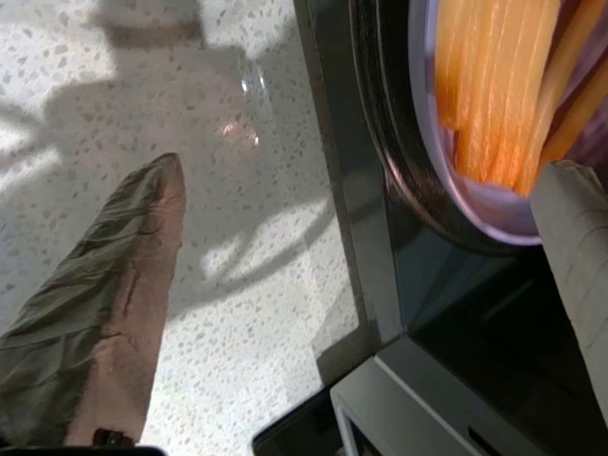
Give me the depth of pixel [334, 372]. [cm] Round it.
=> 34 cm
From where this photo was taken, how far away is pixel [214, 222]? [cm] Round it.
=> 25 cm
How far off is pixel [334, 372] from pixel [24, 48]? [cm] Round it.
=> 25 cm
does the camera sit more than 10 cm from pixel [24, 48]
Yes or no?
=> yes
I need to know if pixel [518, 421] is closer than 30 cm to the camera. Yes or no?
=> yes
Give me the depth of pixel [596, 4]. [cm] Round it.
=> 20 cm
